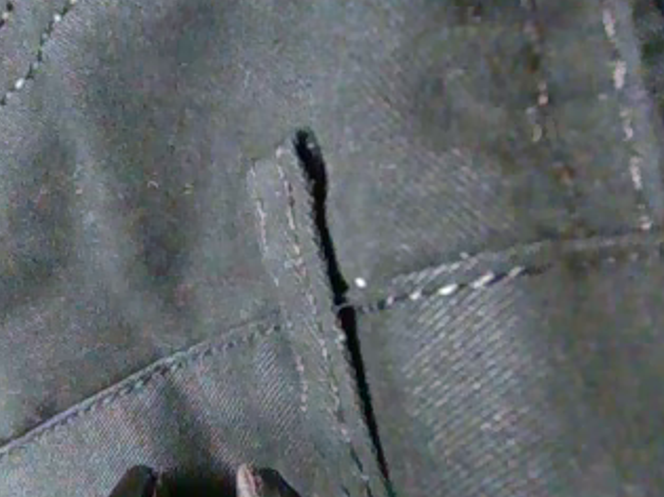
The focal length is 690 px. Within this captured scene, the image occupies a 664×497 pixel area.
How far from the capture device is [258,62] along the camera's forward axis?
0.098m

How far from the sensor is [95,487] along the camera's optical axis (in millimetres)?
108

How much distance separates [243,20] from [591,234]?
5.5 cm

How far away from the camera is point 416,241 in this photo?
8.1 centimetres

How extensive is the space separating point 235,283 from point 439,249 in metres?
0.033

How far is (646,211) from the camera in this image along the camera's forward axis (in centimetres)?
8.0

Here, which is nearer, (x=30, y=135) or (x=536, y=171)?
(x=536, y=171)

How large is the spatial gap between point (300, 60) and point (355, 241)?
27 millimetres

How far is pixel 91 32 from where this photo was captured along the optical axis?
0.360 feet

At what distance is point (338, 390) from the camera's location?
0.087 meters

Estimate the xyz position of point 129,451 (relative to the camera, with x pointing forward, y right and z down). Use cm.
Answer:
(10.5, -3.2, 3.3)

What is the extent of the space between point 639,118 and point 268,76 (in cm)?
4.6

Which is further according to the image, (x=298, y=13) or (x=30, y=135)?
(x=30, y=135)

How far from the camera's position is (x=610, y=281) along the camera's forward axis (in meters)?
0.078

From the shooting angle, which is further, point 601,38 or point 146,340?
point 146,340

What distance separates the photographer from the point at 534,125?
0.080 m

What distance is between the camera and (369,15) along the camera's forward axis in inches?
3.42

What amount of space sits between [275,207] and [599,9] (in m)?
0.043

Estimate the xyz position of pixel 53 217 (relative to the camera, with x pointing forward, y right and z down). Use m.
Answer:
(0.114, -0.049, -0.005)

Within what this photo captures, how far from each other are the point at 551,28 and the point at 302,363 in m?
0.050

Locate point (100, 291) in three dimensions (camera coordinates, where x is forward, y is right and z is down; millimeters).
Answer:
(112, -39, 7)
